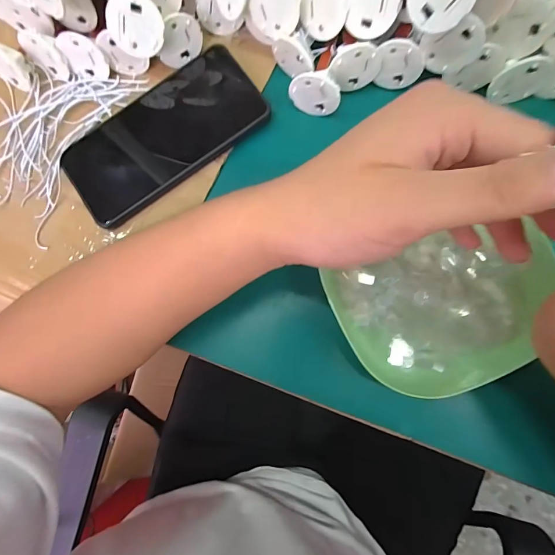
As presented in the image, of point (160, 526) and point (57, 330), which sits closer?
point (57, 330)

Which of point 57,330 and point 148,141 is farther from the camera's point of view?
point 148,141

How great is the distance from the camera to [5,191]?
0.26m

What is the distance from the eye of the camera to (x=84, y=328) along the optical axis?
195mm

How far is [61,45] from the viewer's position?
25.3 centimetres

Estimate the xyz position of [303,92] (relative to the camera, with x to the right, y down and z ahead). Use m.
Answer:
(0.019, -0.138, 0.246)

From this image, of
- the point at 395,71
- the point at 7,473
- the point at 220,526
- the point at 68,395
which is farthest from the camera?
the point at 220,526

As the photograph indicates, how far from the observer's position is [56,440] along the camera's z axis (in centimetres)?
20.7

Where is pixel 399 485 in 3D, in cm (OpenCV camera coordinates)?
(17.1, 29.5, 46.5)

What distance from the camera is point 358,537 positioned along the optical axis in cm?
36.8

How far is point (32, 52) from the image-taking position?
261 mm

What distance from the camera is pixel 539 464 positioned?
23.1 cm

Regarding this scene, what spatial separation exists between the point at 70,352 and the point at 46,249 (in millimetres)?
110

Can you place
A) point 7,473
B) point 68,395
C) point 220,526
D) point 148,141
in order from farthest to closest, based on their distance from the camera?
point 148,141, point 220,526, point 68,395, point 7,473

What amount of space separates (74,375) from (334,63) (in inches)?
10.85

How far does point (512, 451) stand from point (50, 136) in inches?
17.21

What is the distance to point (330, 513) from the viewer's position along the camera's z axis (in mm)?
374

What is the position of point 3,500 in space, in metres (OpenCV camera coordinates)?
(-0.143, 0.116, 0.163)

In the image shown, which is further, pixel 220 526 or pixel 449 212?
pixel 220 526

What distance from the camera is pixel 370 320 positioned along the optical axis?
23.4 centimetres

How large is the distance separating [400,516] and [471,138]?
20.15 inches

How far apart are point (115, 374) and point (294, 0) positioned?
28.0 centimetres

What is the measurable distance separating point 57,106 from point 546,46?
1.217 ft
